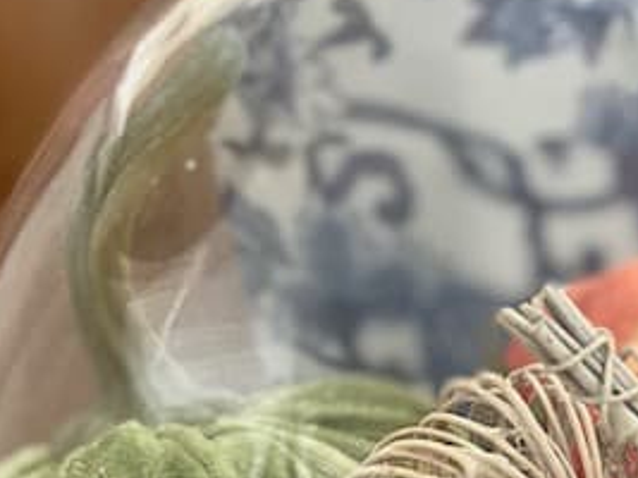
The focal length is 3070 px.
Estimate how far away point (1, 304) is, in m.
0.630
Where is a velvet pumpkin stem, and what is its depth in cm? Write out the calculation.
Pixel: (125, 204)
Endpoints: (106, 405), (192, 41)
Size in pixels = sqrt((192 - 106)^2 + (405 - 41)^2) = 374 px
Real size: about 7.5 cm
Distance from the camera = focal length * real size / size in pixels = 3070 * 7.5 / 374 = 61.6 cm
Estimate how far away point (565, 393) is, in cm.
56.2
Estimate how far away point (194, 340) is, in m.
0.601
